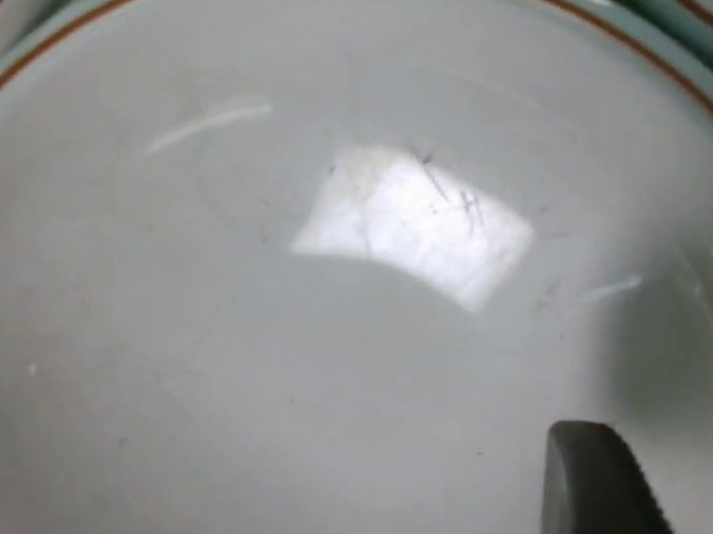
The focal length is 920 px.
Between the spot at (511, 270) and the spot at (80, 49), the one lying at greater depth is the spot at (511, 270).
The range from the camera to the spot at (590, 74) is 4.3 inches.
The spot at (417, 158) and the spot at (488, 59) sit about 0.8 inches from each other.
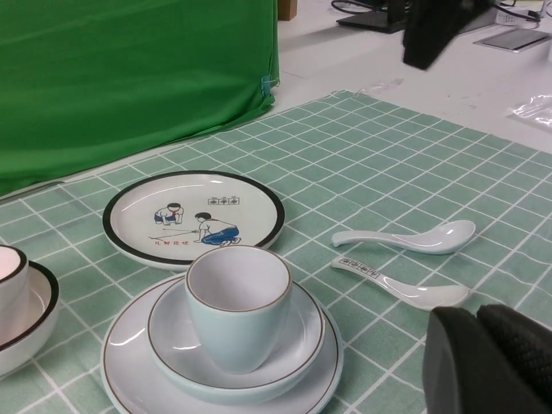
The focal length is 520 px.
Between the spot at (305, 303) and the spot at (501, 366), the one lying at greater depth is the spot at (305, 303).
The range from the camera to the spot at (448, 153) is 30.5 inches.
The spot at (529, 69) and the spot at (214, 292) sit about 42.9 inches from each other.
